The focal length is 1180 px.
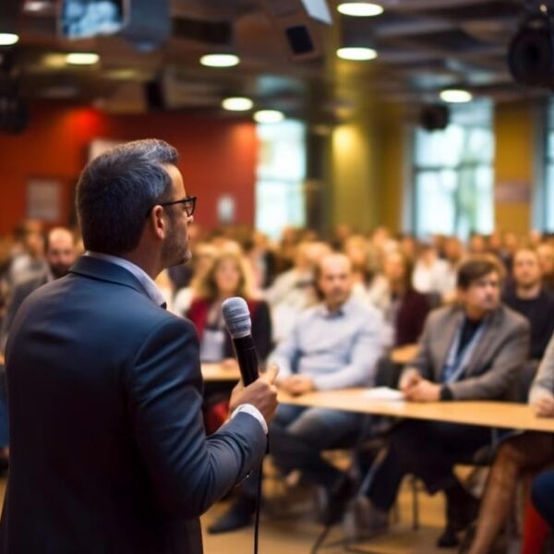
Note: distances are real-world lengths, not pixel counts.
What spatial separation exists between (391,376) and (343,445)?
57cm

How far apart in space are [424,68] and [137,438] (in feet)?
35.2

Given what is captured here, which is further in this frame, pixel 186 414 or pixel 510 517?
pixel 510 517

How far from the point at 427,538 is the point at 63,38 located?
148 inches

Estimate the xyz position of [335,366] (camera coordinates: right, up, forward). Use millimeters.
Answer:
(305, -463, 6117)

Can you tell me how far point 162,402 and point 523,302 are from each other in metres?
5.57

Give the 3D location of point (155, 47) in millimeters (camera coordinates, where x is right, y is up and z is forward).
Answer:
(-743, 1405, 7199)

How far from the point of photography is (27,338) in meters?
2.00

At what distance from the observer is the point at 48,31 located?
934cm

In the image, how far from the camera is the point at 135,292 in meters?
1.96

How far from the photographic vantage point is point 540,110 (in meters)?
17.8

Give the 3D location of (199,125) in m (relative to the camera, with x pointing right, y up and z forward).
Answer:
(-1.15, 2.27, 17.56)

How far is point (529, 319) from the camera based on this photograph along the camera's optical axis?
7.00m

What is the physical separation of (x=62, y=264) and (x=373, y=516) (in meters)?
2.08

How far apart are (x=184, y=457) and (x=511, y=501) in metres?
3.45

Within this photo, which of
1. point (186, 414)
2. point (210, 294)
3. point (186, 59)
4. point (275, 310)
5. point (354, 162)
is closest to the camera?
point (186, 414)

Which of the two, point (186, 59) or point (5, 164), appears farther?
point (5, 164)

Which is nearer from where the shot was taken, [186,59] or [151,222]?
[151,222]

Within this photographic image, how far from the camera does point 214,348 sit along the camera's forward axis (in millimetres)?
6785

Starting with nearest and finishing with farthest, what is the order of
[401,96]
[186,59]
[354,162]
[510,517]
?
[510,517] < [186,59] < [401,96] < [354,162]

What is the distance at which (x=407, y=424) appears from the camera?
5547 millimetres

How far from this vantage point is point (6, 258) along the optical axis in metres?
11.6

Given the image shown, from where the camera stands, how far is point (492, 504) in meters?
4.98
